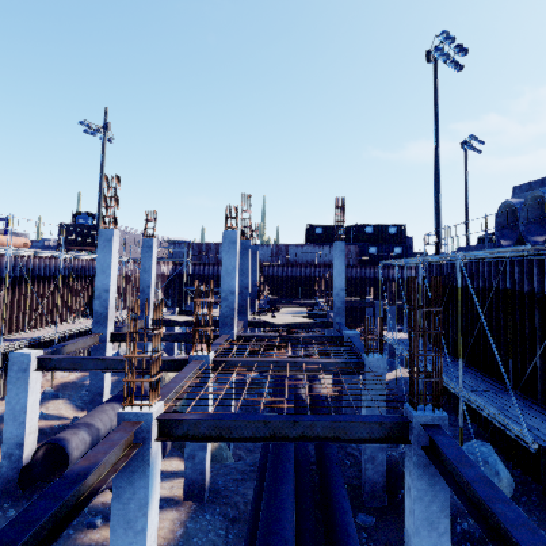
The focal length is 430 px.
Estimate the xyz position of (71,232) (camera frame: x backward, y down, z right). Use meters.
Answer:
(-36.51, -3.51, -16.29)

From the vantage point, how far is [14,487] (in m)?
13.0

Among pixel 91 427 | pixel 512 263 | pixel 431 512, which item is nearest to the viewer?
pixel 431 512

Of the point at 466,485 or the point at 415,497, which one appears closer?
the point at 466,485

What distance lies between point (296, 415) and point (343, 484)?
4.62 metres

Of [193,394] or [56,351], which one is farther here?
[56,351]

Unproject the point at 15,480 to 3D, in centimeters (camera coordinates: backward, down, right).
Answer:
(-1304, 555, -693)

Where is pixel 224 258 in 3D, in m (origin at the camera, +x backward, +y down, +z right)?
(-17.73, -0.68, -1.89)

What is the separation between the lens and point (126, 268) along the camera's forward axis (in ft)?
116

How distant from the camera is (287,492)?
9.61 metres

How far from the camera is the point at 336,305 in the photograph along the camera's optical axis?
22.5m

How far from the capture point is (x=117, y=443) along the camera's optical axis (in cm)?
681

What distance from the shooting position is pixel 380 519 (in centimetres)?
1203

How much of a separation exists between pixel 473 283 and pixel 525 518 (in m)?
12.1

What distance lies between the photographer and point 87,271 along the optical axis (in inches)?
1133

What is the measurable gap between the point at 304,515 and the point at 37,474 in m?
6.98

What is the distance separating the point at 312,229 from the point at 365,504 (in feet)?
143

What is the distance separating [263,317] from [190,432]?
1608 cm

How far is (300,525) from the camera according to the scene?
375 inches

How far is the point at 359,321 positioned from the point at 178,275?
20.2m

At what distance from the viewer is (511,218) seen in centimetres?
1446

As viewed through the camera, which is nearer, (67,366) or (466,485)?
(466,485)

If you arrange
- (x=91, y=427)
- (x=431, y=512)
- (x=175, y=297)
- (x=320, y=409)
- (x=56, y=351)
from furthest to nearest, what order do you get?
(x=175, y=297) > (x=320, y=409) > (x=56, y=351) > (x=91, y=427) > (x=431, y=512)
